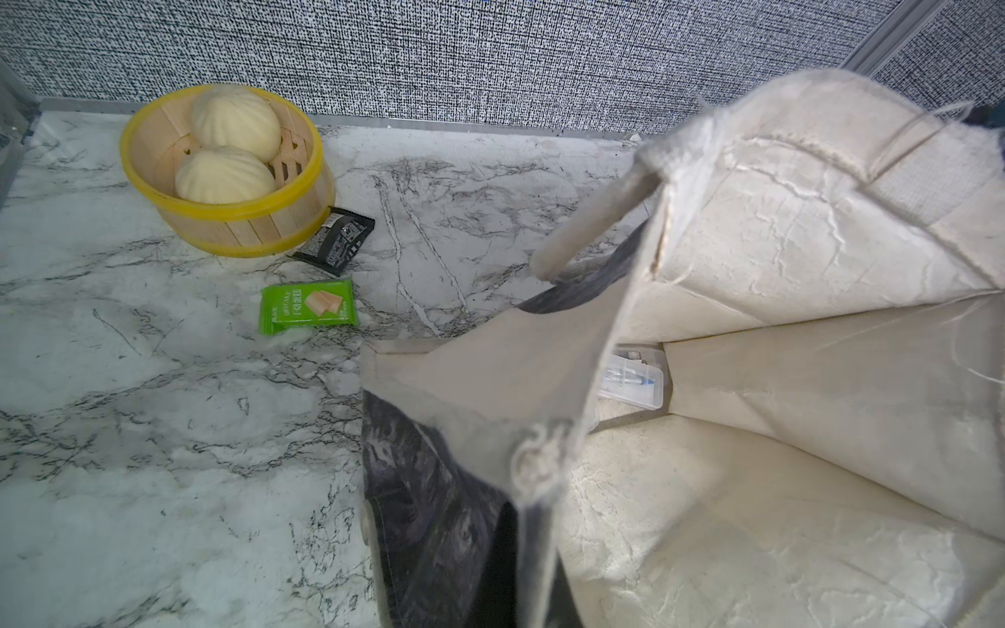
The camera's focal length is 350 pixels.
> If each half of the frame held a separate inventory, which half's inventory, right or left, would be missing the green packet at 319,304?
Right
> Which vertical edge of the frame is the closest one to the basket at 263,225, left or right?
Left
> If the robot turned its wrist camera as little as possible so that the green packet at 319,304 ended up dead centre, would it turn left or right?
Left
